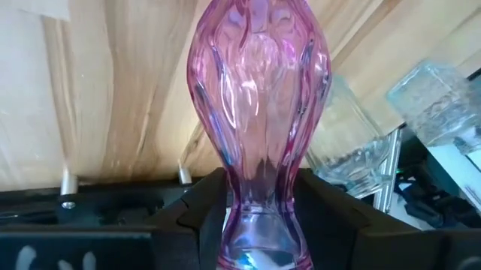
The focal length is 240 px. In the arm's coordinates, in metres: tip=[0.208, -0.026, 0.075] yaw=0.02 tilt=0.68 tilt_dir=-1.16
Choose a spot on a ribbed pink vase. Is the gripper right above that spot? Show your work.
Ribbed pink vase: at (259, 62)
Going straight down, the gripper lands at: (264, 179)
Gap right in the picture: about -0.002 m
Gap up in the picture: about 0.056 m
Picture right, in the arm's axes = (cos(yaw), sin(yaw)) = (cos(0.02), sin(0.02)) = (1.000, 0.020)
Picture up, in the arm's axes = (-sin(yaw), cos(yaw)) = (-0.020, 1.000)
Move = gap right * picture right + gap up * picture up = -0.002 * (1.000, 0.020) + 0.056 * (-0.020, 1.000) = (-0.003, 0.056) m
New position = tip + move = (0.208, -0.026) + (-0.003, 0.056) = (0.205, 0.030) m
Length of the move = sqrt((-0.003)^2 + 0.056^2) = 0.056 m
Lined up (within 0.02 m)? 0.056 >= 0.02, so no
